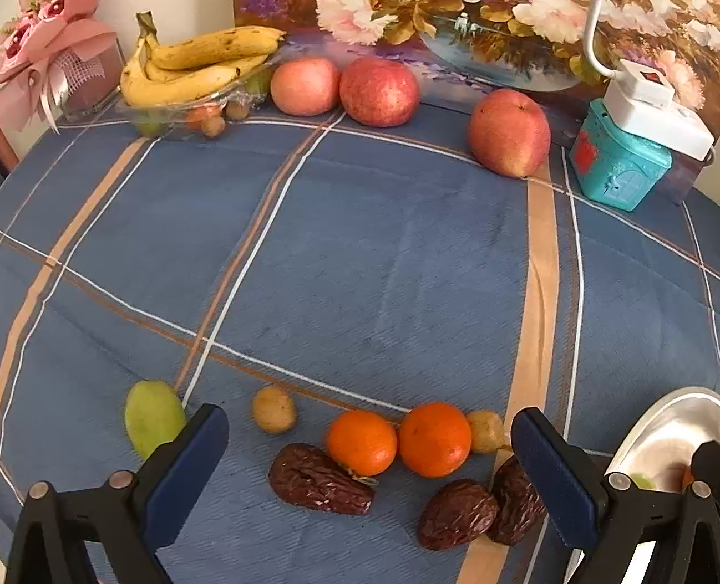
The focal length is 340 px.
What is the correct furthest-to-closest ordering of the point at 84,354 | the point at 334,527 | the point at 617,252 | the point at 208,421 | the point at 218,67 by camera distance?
1. the point at 218,67
2. the point at 617,252
3. the point at 84,354
4. the point at 334,527
5. the point at 208,421

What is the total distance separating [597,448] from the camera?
0.16m

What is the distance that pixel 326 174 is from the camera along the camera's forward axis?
0.26m

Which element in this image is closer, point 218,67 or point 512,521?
point 512,521

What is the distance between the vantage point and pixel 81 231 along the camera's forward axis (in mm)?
252

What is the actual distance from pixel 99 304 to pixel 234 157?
0.574 feet

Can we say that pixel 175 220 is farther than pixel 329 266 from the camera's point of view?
Yes

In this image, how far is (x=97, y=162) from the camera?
12.01 inches

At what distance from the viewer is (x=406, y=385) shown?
187mm

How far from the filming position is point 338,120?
0.30m

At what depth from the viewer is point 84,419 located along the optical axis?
17.1 centimetres

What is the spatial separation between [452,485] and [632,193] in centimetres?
29.8

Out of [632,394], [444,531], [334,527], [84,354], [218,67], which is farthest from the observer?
[218,67]

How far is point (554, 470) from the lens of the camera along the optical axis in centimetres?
7.2

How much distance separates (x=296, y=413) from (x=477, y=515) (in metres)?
0.11

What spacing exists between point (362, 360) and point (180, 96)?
0.978 ft

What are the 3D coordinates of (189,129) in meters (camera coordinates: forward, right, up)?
(0.294, -0.176, 0.170)

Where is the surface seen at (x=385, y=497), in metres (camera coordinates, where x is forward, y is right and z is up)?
(0.158, 0.013, -0.110)

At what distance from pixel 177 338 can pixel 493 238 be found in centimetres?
22.8

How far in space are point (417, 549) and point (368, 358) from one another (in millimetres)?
115

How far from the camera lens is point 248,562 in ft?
0.45

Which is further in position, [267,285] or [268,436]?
[267,285]

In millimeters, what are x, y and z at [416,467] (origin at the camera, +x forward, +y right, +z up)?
(148, 27, -85)
